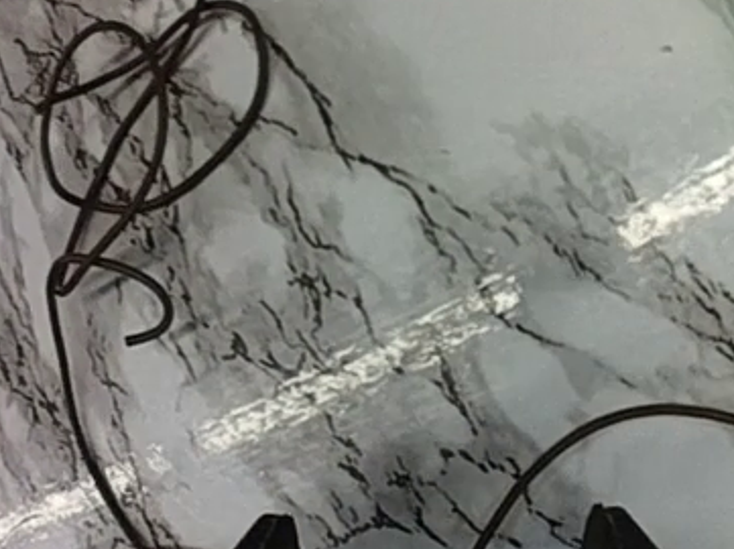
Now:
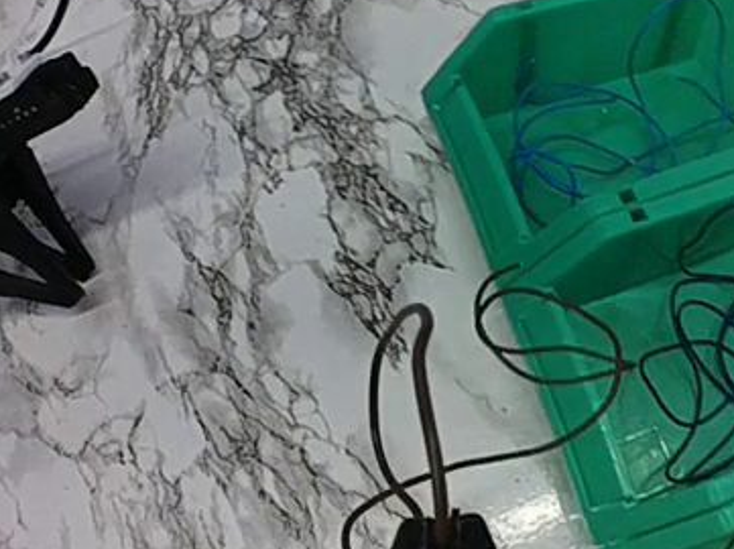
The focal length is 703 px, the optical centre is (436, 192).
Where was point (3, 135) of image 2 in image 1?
out of view
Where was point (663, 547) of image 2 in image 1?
out of view
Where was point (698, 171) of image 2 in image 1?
out of view
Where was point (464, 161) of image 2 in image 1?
out of view
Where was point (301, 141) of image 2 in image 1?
out of view
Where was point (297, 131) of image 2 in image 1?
out of view
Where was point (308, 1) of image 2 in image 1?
out of view
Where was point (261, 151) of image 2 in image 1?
out of view
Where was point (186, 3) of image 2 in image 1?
out of view
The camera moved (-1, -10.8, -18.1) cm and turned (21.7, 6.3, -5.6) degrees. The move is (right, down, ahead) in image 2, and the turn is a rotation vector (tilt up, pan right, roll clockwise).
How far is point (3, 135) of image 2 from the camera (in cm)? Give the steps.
Same point in image 1: out of view, so can't triangulate
Depth by eye ≈ 27.7 cm
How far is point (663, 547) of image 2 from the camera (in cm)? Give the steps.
Same point in image 1: out of view, so can't triangulate
Depth by eye ≈ 23.2 cm
